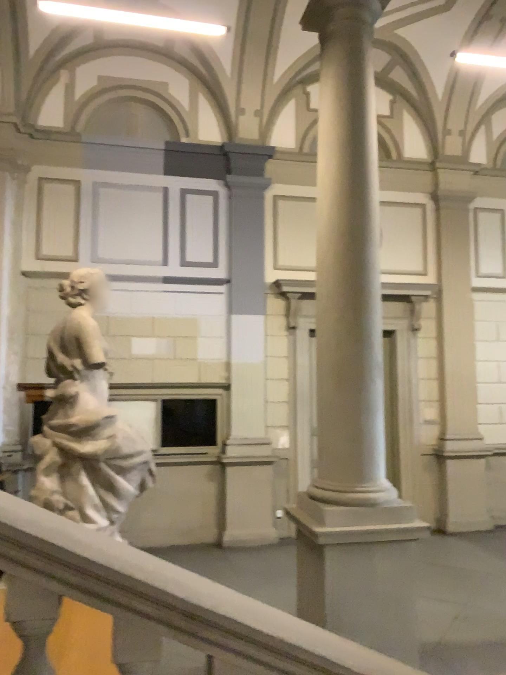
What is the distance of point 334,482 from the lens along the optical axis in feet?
14.3

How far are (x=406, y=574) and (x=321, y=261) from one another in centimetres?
246

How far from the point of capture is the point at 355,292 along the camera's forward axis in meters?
4.43

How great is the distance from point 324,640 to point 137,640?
0.54m

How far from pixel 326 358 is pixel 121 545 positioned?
3.01 metres

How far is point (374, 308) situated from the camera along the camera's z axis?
176 inches

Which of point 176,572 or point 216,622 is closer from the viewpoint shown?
point 216,622

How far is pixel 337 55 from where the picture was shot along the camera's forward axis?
4.62 metres

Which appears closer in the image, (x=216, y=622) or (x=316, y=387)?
(x=216, y=622)

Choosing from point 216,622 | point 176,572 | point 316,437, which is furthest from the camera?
point 316,437

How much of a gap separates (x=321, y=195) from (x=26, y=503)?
3639 mm

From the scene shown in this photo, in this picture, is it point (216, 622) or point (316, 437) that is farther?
point (316, 437)

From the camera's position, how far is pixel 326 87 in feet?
15.4

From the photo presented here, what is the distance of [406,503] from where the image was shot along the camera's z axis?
425 cm

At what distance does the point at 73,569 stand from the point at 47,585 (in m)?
0.09

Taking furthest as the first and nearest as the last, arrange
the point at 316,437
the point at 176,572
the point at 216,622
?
the point at 316,437 > the point at 176,572 > the point at 216,622

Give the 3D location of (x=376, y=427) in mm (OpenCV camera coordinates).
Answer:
(956, 713, 4398)

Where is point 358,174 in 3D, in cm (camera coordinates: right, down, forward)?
(84, -131, 457)

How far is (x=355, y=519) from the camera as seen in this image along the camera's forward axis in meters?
4.12

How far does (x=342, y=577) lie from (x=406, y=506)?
2.30ft

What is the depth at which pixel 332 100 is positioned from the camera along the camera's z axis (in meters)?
4.63

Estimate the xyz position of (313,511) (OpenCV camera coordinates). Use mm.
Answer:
(441, 1303, 4184)

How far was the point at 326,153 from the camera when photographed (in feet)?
15.2
